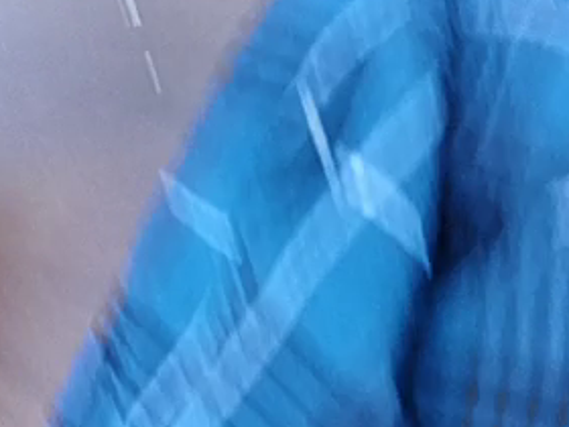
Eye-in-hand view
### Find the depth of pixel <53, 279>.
11.9 inches

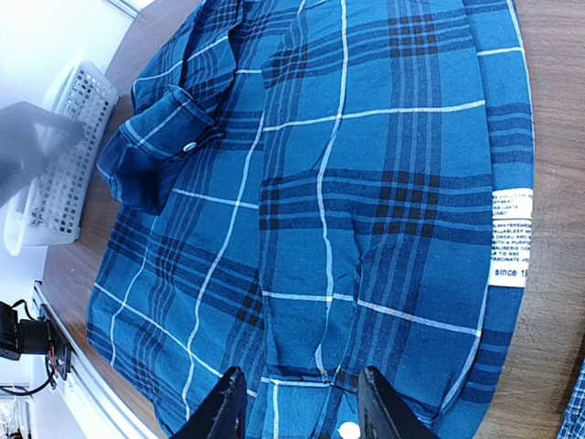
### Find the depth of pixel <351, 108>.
7.8 inches

